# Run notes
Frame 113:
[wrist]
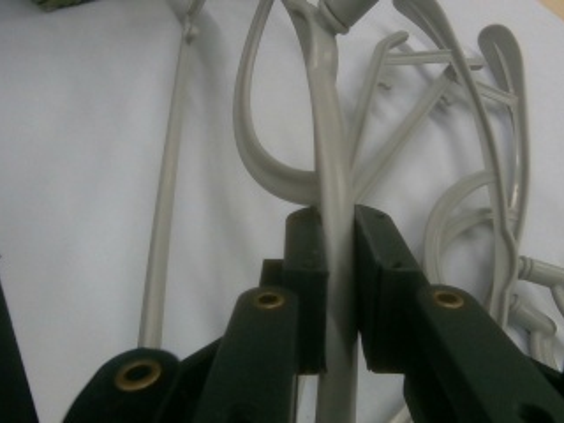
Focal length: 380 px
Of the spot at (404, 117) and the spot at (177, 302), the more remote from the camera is the spot at (404, 117).
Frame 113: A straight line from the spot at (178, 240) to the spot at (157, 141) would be 7.2 cm long.
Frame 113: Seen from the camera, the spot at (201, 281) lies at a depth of 21.0 cm.
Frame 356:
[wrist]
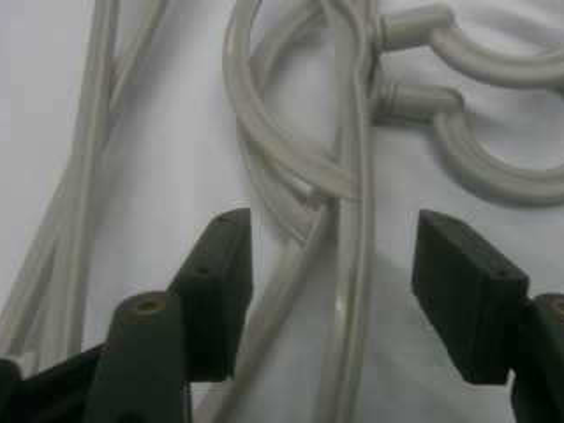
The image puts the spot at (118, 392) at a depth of 4.9 cm.
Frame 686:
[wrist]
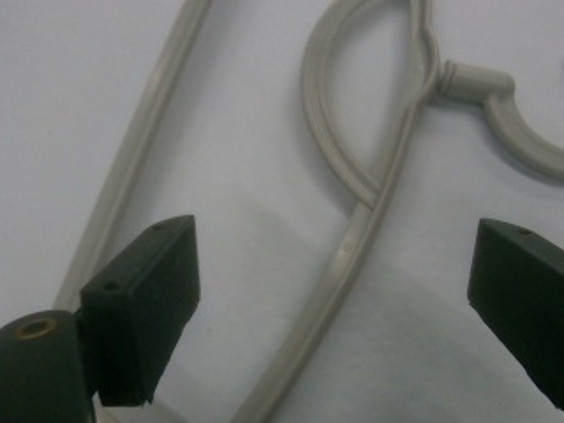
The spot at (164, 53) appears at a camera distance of 17.7 cm.
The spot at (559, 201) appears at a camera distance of 13.3 cm.
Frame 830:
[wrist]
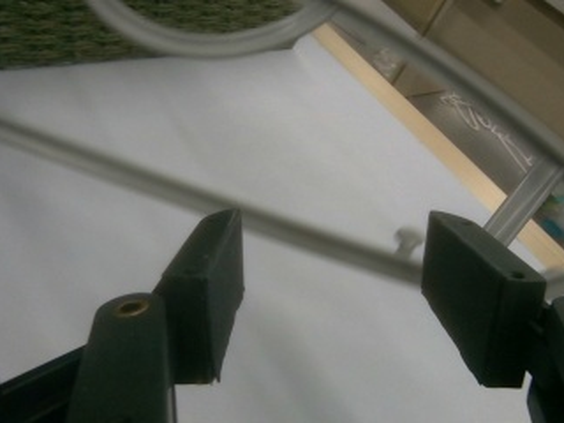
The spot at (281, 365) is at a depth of 23.7 cm.
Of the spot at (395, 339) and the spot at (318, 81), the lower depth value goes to the spot at (395, 339).
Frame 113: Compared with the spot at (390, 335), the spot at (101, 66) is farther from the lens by 20.3 cm.
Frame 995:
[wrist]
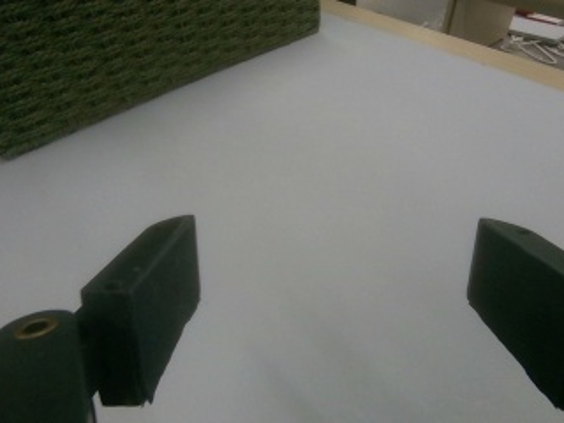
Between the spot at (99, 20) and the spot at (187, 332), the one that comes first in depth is the spot at (187, 332).
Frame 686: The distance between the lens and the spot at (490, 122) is 14.2 cm.
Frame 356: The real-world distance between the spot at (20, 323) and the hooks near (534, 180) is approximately 17.9 cm.
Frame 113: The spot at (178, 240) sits 22.0 cm from the camera.
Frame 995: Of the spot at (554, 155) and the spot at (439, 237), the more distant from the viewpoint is the spot at (554, 155).
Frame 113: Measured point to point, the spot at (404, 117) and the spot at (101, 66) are 22.3 cm apart.
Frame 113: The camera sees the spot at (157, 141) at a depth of 25.1 cm.
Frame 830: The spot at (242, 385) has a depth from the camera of 22.3 cm.
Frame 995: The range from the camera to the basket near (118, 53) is 33.9 cm.
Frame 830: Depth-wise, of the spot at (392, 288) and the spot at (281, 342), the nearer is the spot at (281, 342).
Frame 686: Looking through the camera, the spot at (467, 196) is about 13.7 cm away.
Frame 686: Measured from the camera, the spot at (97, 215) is 15.0 cm away.
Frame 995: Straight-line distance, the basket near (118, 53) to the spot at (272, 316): 27.1 cm.
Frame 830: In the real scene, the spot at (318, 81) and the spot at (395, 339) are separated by 31.2 cm, point to point.
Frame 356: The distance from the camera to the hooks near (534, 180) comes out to 12.4 cm.
